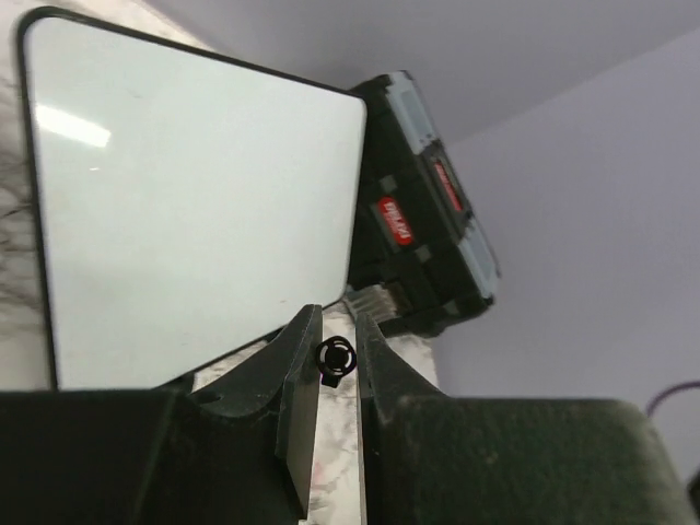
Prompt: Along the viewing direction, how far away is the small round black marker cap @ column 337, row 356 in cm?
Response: About 13.1 cm.

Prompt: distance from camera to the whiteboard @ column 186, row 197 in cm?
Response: About 37.1 cm.

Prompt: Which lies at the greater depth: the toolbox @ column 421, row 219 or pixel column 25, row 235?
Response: The toolbox @ column 421, row 219.

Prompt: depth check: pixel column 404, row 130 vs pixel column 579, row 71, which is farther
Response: Pixel column 579, row 71.

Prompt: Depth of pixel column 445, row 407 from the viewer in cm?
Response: About 3.4 cm.

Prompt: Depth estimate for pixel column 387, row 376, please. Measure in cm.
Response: About 8.7 cm.

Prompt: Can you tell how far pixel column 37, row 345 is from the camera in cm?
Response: About 35.0 cm.

